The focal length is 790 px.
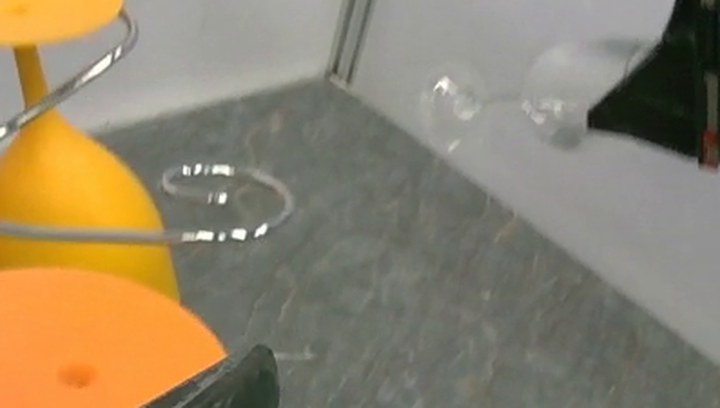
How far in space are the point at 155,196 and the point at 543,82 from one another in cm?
43.5

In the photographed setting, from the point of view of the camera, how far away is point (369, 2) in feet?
3.339

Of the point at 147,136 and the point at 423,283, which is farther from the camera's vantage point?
the point at 147,136

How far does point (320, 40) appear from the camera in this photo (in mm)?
1035

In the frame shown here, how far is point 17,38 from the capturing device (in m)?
0.311

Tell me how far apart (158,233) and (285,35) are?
2.065 ft

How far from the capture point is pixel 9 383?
0.654ft

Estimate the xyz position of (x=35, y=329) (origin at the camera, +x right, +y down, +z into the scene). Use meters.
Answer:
(-0.080, 0.032, 0.216)

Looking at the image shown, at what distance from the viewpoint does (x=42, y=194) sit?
1.159 ft

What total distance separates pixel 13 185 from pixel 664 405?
59.3 cm

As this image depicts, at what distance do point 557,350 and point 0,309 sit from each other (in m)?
0.603

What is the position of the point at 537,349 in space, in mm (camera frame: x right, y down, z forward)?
(171, 140, 735)

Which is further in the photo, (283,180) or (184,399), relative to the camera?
(283,180)

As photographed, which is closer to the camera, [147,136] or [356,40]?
[147,136]

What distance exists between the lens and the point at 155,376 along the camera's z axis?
0.214 m

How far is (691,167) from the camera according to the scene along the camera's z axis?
0.780 metres

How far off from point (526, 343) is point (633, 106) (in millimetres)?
379

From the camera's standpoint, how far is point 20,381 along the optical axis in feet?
0.660

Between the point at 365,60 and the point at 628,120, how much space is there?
67.9 centimetres

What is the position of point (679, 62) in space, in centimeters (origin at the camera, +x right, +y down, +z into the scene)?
(15.7, -7.1, 37.3)

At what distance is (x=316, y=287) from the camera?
2.407 ft

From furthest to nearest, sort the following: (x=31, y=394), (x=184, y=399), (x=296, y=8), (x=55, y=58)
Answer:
(x=296, y=8), (x=55, y=58), (x=31, y=394), (x=184, y=399)

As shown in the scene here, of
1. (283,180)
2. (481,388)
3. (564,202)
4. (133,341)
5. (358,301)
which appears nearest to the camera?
(133,341)
